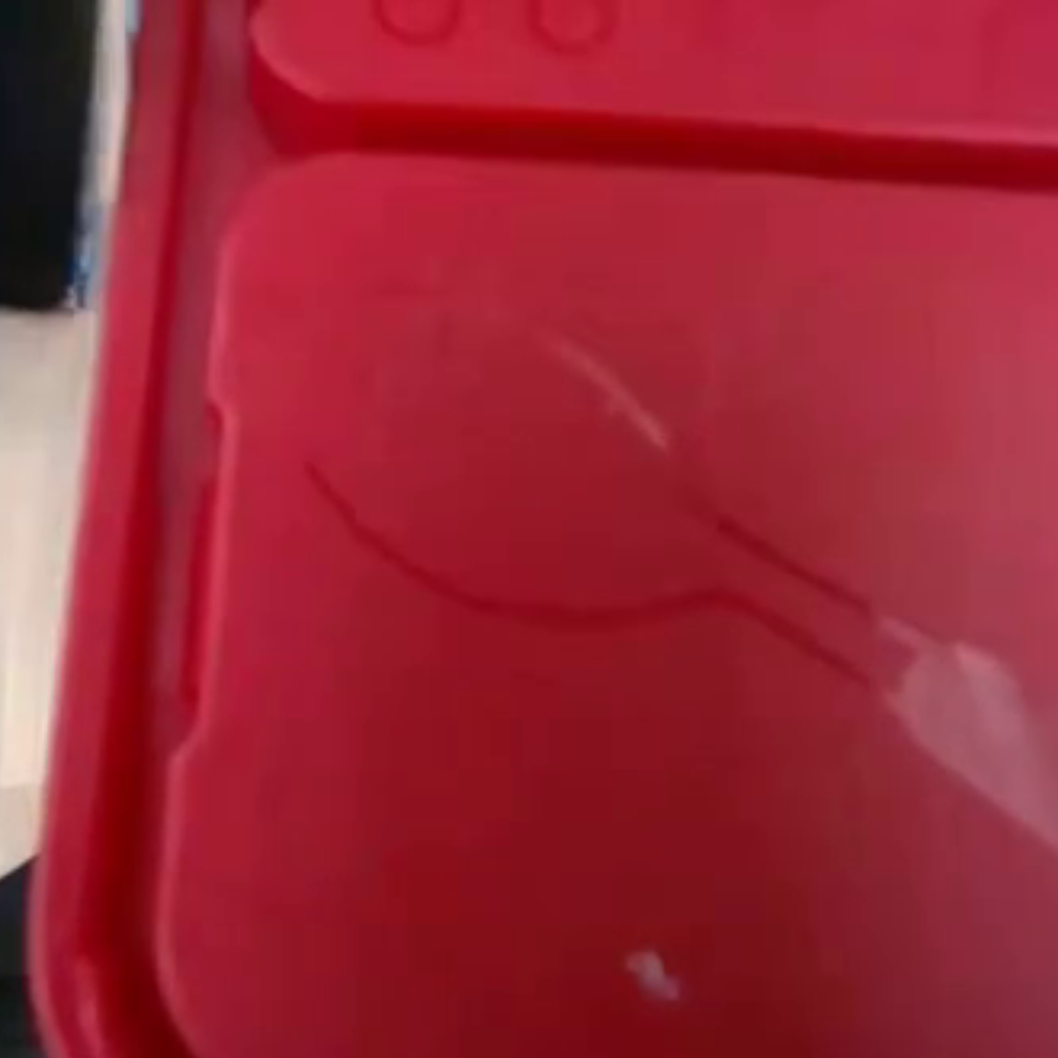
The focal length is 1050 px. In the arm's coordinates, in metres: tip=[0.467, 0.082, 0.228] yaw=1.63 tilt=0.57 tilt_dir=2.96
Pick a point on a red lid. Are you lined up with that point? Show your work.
Red lid: pixel (729, 610)
Going straight down, the gripper lands at: (504, 752)
Error right in the picture ≈ -0.004 m
Error up in the picture ≈ 0.005 m
Picture right, in the arm's axes = (cos(yaw), sin(yaw)) = (cos(1.63), sin(1.63)) = (-0.059, 0.998)
Picture up, in the arm's axes = (-sin(yaw), cos(yaw)) = (-0.998, -0.059)
Move = error right × picture right + error up × picture up = -0.004 × (-0.059, 0.998) + 0.005 × (-0.998, -0.059) = (-0.005, -0.004) m
New position = tip + move = (0.467, 0.082) + (-0.005, -0.004) = (0.462, 0.078) m
Length of the move = √((-0.005)² + (-0.004)²) = 0.006 m
Lined up (within 0.02 m)? 0.006 < 0.02, so yes
